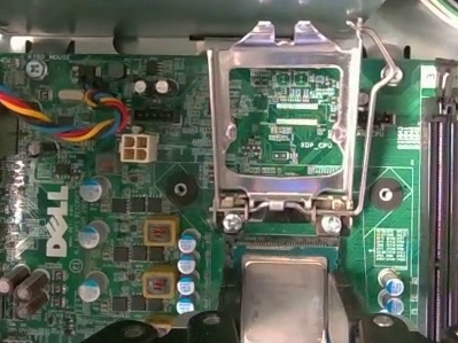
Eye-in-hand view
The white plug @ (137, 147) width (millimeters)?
13
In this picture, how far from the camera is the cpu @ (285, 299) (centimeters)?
15.9
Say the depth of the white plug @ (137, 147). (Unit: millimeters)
157
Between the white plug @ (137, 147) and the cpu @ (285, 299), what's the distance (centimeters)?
7.4
